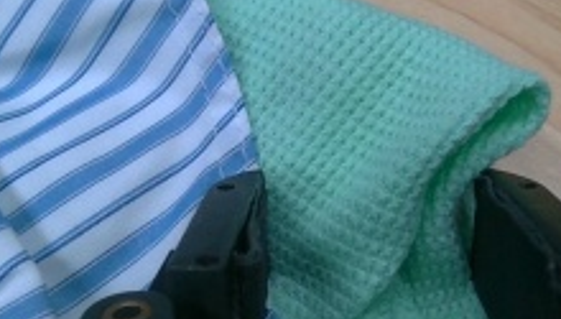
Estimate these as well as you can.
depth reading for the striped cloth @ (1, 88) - 10.6 cm
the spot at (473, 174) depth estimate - 8.8 cm
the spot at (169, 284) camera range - 6.9 cm
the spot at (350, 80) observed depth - 9.5 cm
